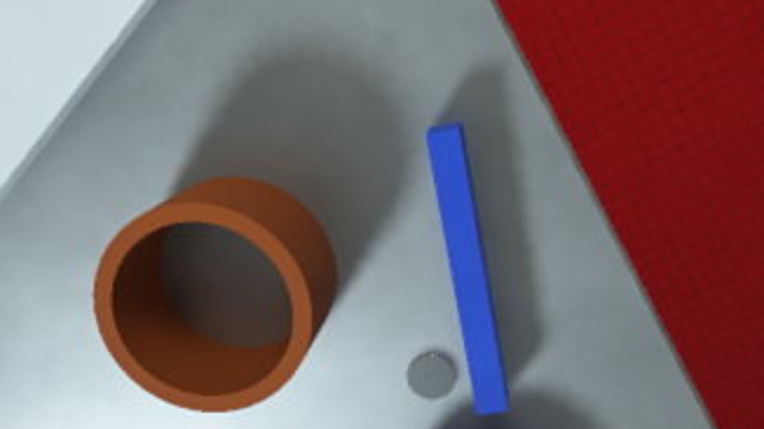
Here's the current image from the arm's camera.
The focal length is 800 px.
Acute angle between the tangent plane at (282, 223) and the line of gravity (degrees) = 0
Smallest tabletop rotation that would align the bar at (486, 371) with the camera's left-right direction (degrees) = 79
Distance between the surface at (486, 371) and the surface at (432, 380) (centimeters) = 3.5
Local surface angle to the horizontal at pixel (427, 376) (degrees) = 0
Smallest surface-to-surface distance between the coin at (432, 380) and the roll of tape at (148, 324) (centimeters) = 4.4
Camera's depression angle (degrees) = 72
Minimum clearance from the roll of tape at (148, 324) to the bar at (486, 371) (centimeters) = 5.4
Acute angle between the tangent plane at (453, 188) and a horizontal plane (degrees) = 1
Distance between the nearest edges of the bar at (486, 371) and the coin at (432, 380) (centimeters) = 0.9
